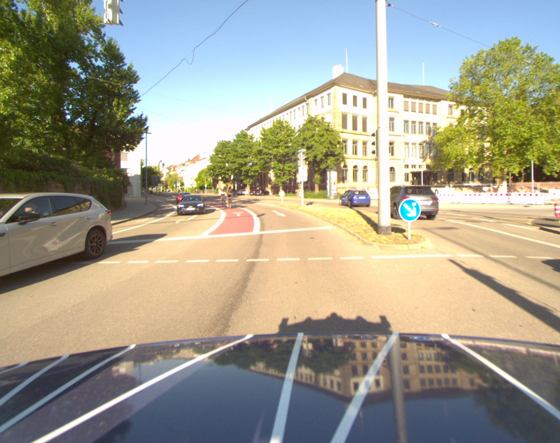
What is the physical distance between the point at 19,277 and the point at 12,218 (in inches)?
42.4

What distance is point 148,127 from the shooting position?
29652mm

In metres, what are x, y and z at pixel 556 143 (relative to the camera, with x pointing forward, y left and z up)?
(30.23, -32.95, 9.22)

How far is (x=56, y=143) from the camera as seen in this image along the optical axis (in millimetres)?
28815

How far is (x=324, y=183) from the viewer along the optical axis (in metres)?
50.1

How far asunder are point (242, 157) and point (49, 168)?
49430 millimetres

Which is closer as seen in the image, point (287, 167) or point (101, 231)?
point (101, 231)

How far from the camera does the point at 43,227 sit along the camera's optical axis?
6.05 m

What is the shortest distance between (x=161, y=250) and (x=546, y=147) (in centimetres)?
4224

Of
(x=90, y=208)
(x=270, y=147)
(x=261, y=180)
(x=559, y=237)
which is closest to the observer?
(x=90, y=208)

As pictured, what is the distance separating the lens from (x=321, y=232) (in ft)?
34.7

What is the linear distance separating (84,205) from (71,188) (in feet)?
40.6

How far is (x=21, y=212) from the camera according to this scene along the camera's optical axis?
5.80 meters

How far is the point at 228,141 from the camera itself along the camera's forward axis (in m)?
77.7

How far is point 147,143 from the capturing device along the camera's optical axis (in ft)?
112

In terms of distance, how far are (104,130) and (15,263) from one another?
973 inches

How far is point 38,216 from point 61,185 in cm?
1287

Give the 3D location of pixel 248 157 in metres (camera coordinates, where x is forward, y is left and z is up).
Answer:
(64.66, 7.13, 14.97)

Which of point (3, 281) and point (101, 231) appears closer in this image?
point (3, 281)

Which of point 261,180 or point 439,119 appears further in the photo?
point 261,180

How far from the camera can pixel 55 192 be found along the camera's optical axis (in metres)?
16.2

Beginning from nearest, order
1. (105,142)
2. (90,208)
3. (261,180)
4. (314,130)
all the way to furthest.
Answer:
1. (90,208)
2. (105,142)
3. (314,130)
4. (261,180)

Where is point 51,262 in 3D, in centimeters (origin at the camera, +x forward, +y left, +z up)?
(621, 461, -79)
